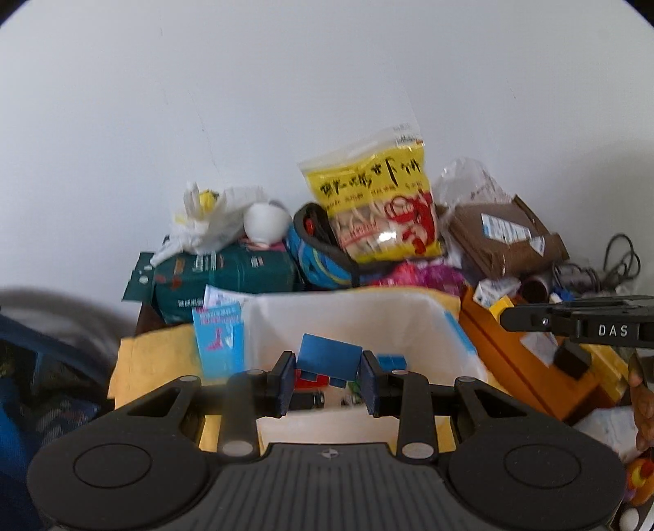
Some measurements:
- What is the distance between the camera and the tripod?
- Not in this picture
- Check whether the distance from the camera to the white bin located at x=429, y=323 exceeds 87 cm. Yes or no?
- No
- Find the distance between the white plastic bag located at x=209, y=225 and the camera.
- Approximately 48.8 cm
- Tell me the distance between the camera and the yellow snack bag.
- Approximately 59.1 cm
